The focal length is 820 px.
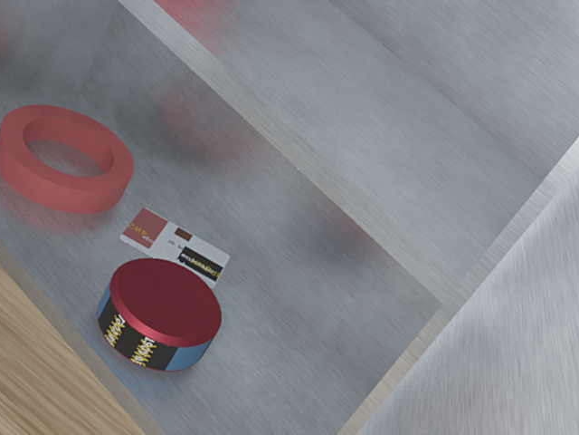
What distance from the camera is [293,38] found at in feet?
1.742

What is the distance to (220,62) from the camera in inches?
17.83

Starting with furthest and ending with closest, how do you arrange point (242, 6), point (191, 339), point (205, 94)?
point (205, 94) → point (191, 339) → point (242, 6)

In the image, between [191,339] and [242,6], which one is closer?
[242,6]

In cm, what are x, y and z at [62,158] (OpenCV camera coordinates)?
(-19.4, -5.1, 71.3)

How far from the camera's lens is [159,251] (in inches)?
26.72

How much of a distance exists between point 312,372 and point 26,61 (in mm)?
362

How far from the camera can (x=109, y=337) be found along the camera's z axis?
572 mm

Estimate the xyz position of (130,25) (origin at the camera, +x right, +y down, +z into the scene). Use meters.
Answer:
(-0.143, -0.172, 0.746)

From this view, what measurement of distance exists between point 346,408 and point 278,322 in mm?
92

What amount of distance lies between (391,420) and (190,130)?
0.395 m

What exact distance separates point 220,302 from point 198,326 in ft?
0.286

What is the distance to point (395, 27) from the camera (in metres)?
0.596

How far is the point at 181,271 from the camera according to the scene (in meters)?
0.618

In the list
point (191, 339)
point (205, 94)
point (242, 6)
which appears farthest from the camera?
point (205, 94)

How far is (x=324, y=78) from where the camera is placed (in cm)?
50.6

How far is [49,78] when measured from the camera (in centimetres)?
75.6

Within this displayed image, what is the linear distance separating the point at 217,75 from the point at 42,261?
235mm

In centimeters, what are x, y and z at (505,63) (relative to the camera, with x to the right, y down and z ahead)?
(14.7, -10.4, 55.5)

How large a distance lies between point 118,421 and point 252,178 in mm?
240

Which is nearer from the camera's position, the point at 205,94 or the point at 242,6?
the point at 242,6

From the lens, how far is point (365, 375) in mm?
676
